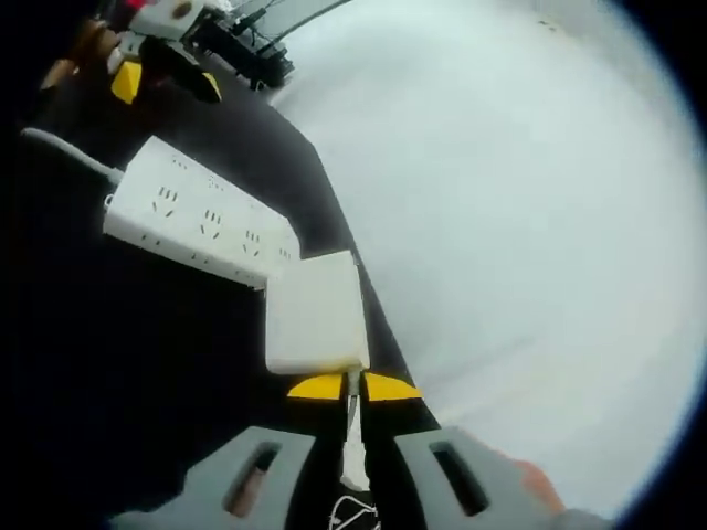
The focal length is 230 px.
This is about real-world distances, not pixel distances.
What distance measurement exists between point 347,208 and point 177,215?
0.57 metres

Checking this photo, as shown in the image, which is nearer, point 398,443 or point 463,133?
point 398,443

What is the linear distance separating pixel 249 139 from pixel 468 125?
0.60 m

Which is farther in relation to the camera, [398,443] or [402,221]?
[402,221]

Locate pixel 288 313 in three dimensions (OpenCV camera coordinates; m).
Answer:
(-0.036, 0.025, 0.123)

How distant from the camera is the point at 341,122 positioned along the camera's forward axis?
74.4 cm

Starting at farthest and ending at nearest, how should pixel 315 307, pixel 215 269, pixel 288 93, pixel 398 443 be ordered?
pixel 288 93
pixel 215 269
pixel 315 307
pixel 398 443

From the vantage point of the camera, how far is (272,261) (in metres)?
0.22

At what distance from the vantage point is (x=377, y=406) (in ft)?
0.27

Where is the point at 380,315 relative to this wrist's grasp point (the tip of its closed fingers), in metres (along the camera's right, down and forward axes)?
(0.048, 0.052, 0.394)

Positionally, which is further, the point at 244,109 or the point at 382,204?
the point at 382,204

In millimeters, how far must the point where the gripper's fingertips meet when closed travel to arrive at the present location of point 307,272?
65

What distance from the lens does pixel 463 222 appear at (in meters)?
0.53

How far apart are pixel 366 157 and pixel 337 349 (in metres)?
0.68

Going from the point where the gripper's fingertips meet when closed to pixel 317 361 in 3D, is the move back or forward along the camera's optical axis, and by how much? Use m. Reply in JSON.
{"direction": "back", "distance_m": 0.020}

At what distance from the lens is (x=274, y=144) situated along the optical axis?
0.43m

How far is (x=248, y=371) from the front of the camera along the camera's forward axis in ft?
0.53

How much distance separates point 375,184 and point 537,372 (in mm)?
670

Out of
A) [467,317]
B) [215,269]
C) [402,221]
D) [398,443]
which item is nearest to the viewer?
[398,443]

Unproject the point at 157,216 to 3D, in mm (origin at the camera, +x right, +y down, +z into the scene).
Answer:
(-135, -35, 116)

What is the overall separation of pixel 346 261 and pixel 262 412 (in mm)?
139

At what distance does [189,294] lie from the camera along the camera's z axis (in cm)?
14.5

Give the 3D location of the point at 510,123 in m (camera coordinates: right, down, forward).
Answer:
(0.475, -0.440, 0.488)

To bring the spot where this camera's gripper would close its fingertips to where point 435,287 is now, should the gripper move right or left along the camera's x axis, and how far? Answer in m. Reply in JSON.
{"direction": "right", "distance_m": 0.183}

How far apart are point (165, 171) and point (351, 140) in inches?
27.43

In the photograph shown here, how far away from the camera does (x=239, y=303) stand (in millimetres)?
189

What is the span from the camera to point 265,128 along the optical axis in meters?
0.43
